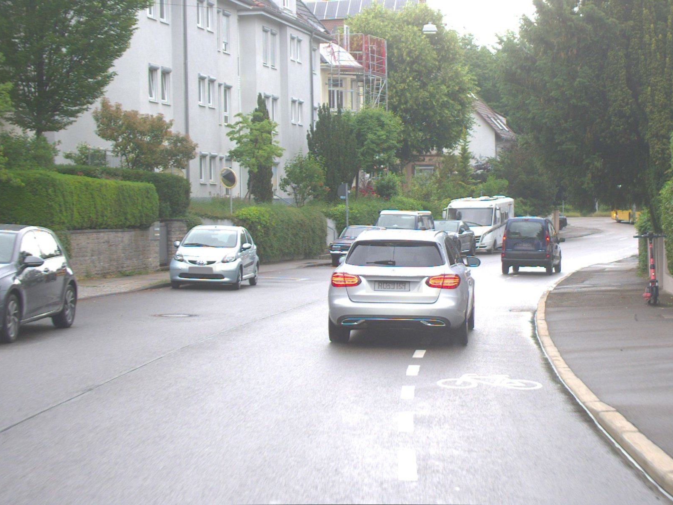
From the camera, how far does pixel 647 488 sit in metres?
8.46

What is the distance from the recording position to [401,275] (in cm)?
1708

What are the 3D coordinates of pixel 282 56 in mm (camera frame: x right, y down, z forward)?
(-2328, -8381, 62137)

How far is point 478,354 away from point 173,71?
34.1 m

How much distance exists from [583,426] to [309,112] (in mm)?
54366

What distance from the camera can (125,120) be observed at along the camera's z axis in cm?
4310

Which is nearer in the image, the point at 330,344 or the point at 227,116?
the point at 330,344

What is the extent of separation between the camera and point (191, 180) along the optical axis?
41822mm

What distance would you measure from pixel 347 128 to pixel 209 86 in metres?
11.9

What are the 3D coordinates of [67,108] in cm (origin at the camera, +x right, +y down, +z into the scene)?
(-660, -351, 3547)

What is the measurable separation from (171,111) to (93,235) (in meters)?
9.70

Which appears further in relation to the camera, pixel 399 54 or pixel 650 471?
pixel 399 54

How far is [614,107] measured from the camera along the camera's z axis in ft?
97.6

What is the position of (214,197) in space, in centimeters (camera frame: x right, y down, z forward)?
(-408, -183, 4817)

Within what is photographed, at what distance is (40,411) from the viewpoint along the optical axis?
436 inches

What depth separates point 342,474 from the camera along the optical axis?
8.81 m

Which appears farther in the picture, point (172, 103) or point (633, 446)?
point (172, 103)

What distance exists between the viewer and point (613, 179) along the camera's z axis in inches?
1311

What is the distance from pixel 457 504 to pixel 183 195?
113 ft

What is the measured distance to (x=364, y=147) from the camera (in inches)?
2468

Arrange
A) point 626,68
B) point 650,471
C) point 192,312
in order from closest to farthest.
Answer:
1. point 650,471
2. point 192,312
3. point 626,68

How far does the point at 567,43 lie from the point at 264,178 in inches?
833

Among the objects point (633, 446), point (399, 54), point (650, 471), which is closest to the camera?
point (650, 471)
